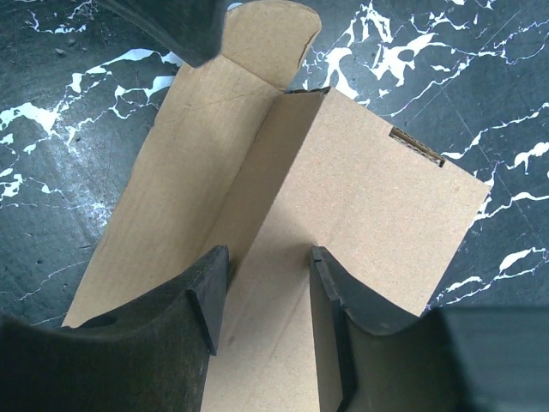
Check whether the end effector's approach axis comes within 1 cm of the box @ column 274, row 173.
Answer:
no
find the forward offset of the box @ column 274, row 173 from the fingertips along the gripper's axis
(Unit: cm)
Answer:
~2.4 cm
